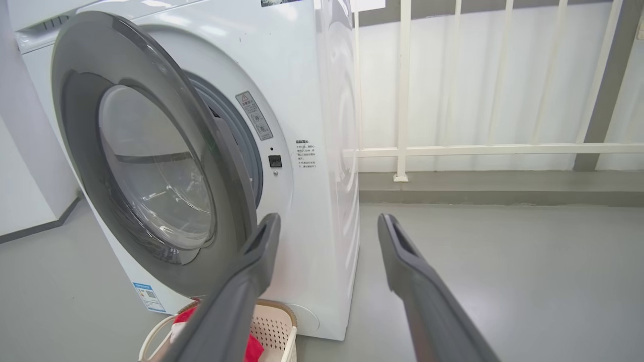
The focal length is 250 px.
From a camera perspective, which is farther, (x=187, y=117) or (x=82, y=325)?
(x=82, y=325)

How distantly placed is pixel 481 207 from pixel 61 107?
1.376 meters

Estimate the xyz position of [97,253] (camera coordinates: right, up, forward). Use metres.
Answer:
(-0.994, -0.329, 1.078)

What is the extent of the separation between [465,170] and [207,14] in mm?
1297

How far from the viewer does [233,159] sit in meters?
0.284

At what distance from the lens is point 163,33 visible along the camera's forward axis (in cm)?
37.5

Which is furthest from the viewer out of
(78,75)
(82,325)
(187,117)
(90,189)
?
(82,325)

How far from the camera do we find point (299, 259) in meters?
0.476

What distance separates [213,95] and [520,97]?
1.236m

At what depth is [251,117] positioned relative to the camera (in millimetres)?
404

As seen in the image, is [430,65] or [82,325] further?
[430,65]

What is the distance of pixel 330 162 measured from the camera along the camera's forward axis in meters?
0.408

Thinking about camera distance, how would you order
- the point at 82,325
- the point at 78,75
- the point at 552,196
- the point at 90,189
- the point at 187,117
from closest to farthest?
the point at 187,117
the point at 78,75
the point at 90,189
the point at 82,325
the point at 552,196

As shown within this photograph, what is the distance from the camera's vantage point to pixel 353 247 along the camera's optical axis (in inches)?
27.43

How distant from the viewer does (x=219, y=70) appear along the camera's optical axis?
1.253ft

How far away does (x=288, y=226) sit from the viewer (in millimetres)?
451

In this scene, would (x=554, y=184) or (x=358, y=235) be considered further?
(x=554, y=184)

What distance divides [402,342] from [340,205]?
1.166 ft

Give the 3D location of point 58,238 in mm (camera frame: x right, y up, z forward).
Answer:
(-1355, -305, 1229)

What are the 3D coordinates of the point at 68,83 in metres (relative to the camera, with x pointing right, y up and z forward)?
(-0.423, 0.163, 0.397)

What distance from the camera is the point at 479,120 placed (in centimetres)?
110.5

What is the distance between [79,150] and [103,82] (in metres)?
0.174

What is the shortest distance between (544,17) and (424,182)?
79.8cm
